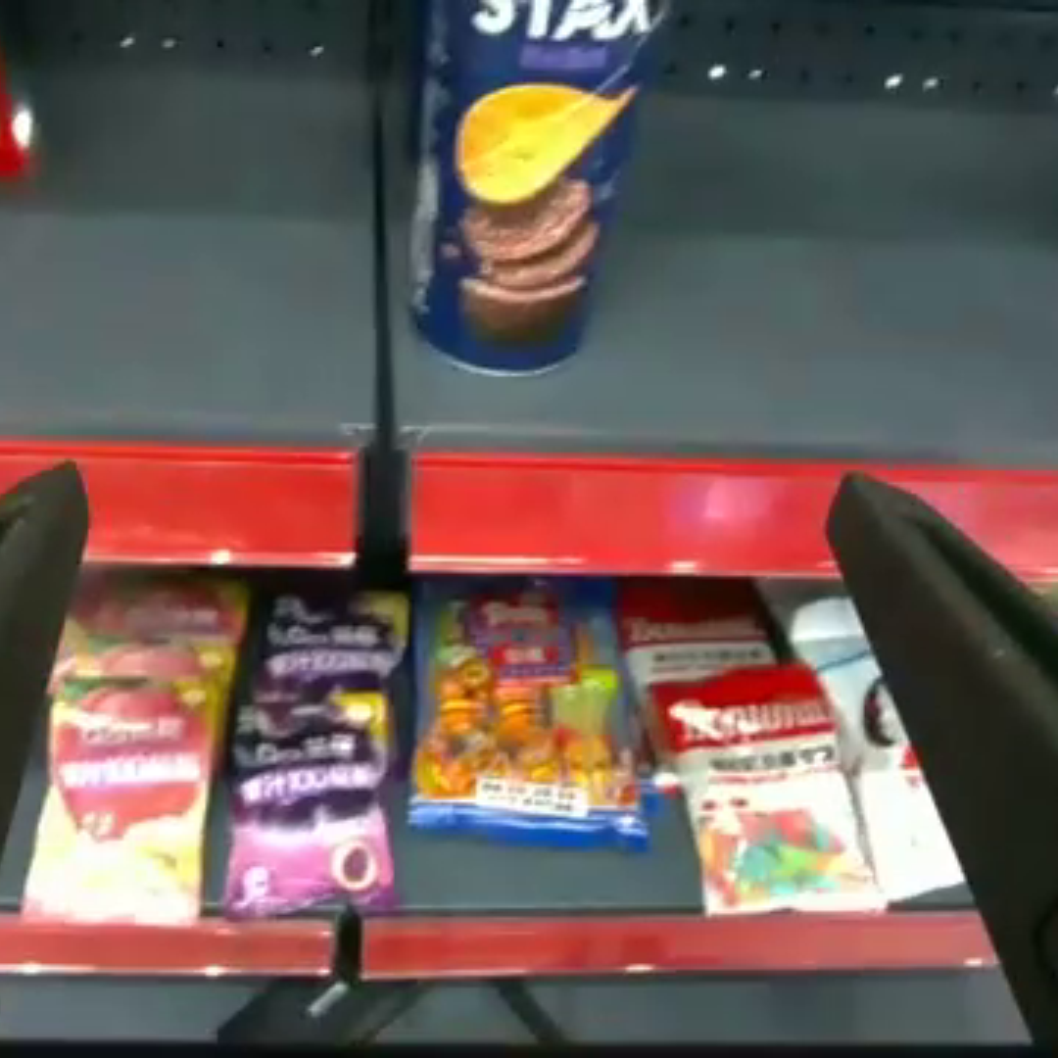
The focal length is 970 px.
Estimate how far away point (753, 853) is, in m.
0.658
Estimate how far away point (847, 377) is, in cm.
35.6
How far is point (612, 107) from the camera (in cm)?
28.1
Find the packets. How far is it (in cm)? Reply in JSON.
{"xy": [333, 768], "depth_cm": 67.8}
